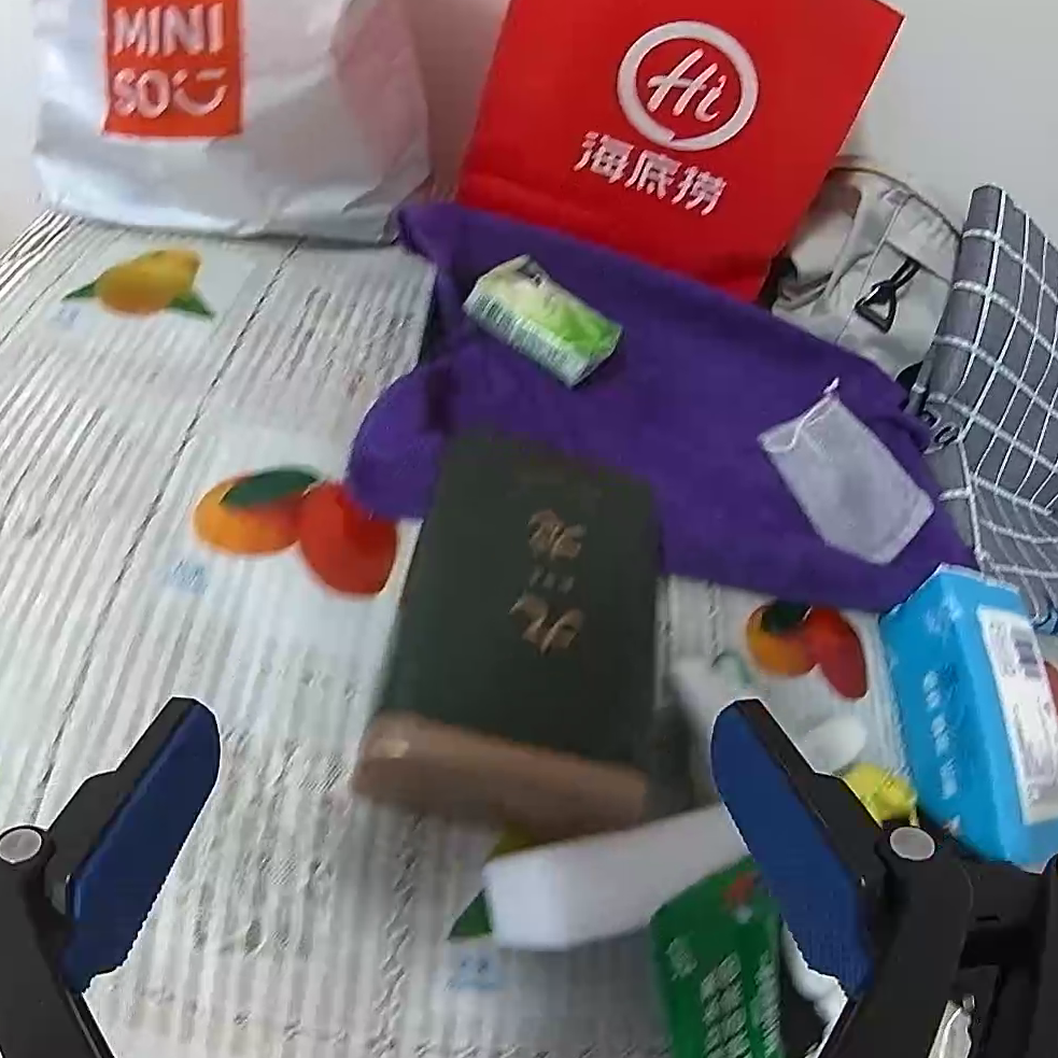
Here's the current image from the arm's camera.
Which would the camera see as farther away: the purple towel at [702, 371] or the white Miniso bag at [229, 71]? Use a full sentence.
Comparing the white Miniso bag at [229, 71] and the purple towel at [702, 371], the more distant object is the purple towel.
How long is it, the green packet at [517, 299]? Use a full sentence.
At its longest, the green packet at [517, 299] measures roughly 0.077 m.
